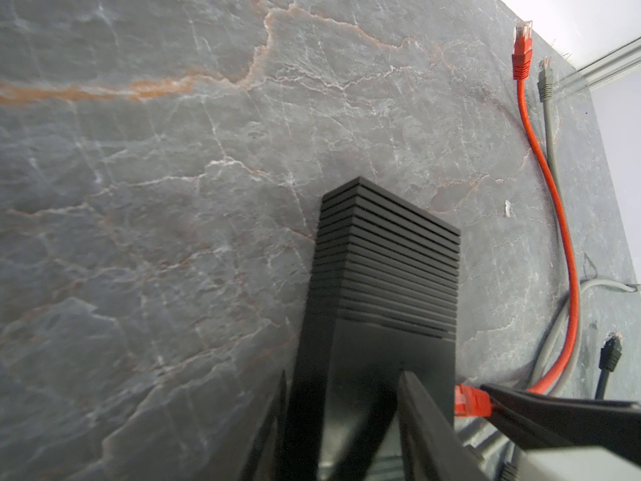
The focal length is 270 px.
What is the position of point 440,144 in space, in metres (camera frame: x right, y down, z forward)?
(0.083, -0.062, 0.181)

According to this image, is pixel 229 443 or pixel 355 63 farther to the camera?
pixel 355 63

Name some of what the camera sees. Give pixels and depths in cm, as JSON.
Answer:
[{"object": "black ribbed switch", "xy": [384, 271], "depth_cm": 10.3}, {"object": "black plug", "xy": [609, 352], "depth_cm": 25.8}]

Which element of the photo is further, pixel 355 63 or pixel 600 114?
pixel 600 114

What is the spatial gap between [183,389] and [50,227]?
57 mm

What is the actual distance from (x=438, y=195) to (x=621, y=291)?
1.354 ft

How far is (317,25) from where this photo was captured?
0.461 feet

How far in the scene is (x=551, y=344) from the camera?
21.5 cm

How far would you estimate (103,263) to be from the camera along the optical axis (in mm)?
84

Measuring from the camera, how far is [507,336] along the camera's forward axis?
0.616 feet

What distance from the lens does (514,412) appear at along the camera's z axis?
0.424 ft

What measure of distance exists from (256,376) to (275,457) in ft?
0.08

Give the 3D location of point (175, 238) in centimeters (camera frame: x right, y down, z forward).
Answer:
(-4.8, -0.1, 9.4)

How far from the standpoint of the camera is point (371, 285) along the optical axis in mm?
100

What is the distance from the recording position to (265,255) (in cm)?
10.8

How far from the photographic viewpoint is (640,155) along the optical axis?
42.8cm

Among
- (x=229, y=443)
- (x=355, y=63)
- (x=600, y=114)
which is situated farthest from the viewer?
(x=600, y=114)

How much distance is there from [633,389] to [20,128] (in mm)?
574
